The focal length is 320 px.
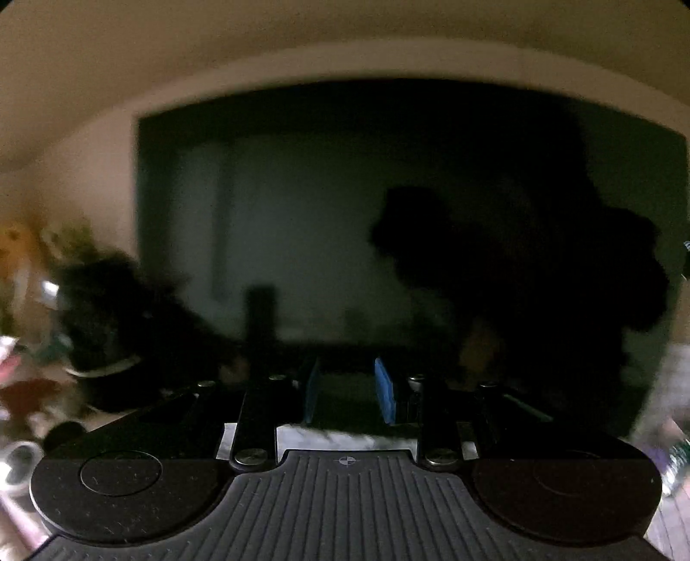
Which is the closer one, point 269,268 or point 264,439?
point 264,439

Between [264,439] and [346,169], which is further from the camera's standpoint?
[346,169]

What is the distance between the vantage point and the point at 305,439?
416 millimetres

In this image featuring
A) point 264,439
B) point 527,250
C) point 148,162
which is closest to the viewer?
point 264,439

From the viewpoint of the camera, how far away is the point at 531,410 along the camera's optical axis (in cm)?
7.1

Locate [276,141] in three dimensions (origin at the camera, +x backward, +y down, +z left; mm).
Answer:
(-334, -155, 82)

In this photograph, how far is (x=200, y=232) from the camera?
38.0 cm

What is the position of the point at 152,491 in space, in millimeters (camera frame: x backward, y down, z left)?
(-41, 40, 37)

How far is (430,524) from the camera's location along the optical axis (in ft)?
0.133

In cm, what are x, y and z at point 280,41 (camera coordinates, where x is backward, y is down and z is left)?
(-32.3, -30.6, 8.8)

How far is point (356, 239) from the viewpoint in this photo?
330mm

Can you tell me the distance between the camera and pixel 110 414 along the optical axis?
414mm

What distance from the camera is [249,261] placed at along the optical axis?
36.8cm

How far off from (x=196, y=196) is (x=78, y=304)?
296 mm

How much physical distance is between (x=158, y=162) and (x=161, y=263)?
0.149 meters

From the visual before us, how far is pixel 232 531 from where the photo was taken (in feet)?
0.123

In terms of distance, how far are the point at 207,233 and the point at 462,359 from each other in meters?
0.341

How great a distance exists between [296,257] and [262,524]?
1.049 feet

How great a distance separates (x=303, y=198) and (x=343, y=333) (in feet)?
0.506

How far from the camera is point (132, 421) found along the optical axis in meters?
0.060

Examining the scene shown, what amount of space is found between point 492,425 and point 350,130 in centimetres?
31.3

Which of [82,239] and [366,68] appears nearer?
[366,68]

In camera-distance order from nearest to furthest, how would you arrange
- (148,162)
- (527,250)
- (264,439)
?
(264,439) → (527,250) → (148,162)
